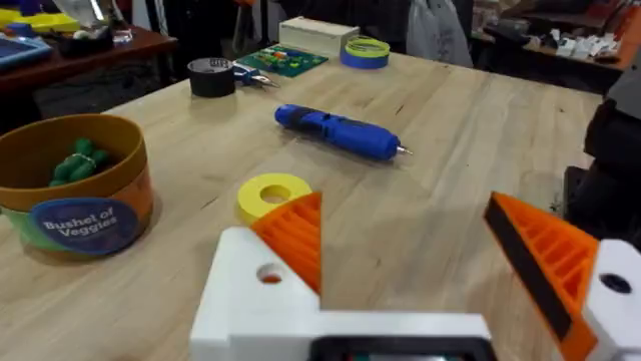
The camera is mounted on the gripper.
| the spot at column 397, row 127 vs the spot at column 436, row 278 nearer | the spot at column 436, row 278 |
| straight-line distance the spot at column 253, row 69 to the spot at column 436, row 278 | 57.5 centimeters |
| more remote of the spot at column 486, row 51 and the spot at column 192, row 175 | the spot at column 486, row 51 |
| the spot at column 93, row 102/the spot at column 253, row 69 closer to camera | the spot at column 253, row 69 |
| range to the spot at column 299, row 258 | 13.9 centimeters |
| 3D dist the spot at column 397, row 127 to the spot at column 486, row 51 | 142.7 centimeters |
